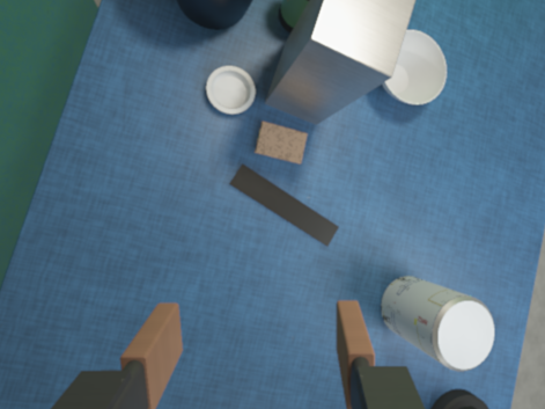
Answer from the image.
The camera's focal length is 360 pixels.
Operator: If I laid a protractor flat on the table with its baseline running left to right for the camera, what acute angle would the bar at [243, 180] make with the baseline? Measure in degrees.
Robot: About 32 degrees.
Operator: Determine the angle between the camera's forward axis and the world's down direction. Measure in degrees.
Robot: About 12 degrees.
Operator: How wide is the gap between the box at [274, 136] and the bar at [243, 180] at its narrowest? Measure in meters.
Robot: About 0.019 metres.
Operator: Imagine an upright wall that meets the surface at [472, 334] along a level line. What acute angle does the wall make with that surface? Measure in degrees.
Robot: About 90 degrees.
